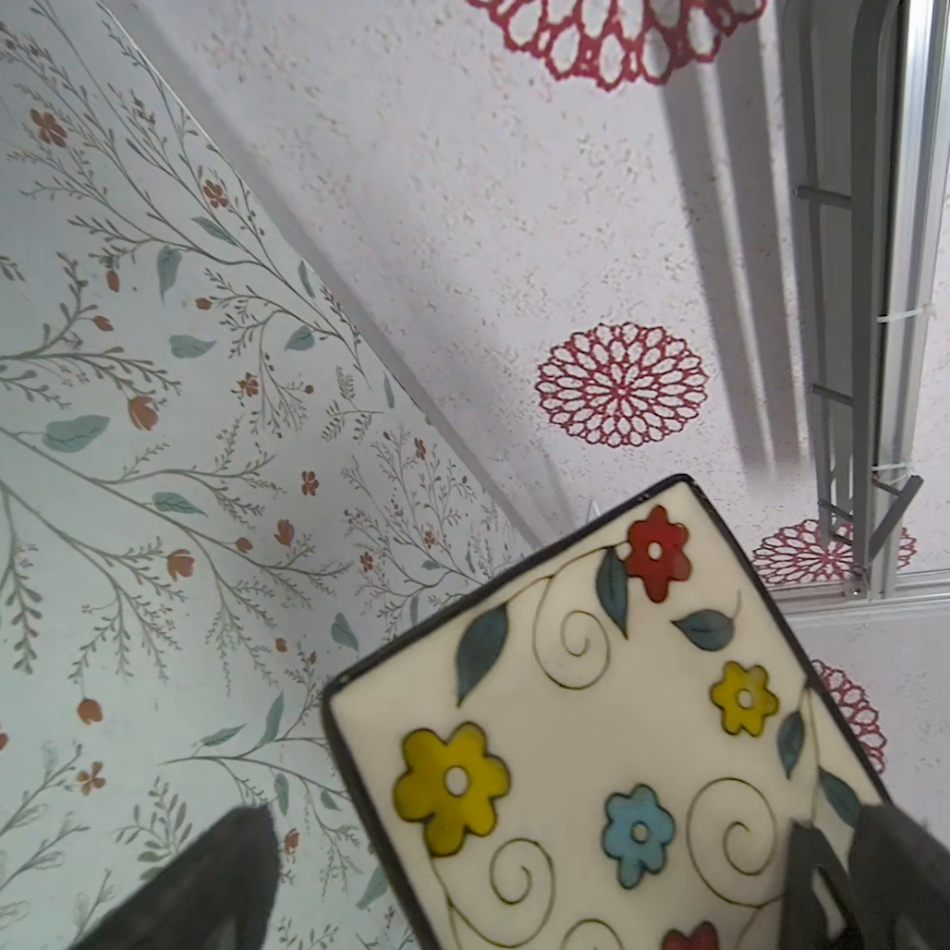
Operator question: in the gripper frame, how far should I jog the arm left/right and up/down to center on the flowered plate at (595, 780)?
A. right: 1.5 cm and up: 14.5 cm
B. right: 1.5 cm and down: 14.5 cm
B. right: 1.5 cm and down: 14.5 cm
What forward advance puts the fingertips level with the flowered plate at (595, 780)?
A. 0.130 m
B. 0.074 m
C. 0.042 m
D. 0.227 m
A. 0.130 m
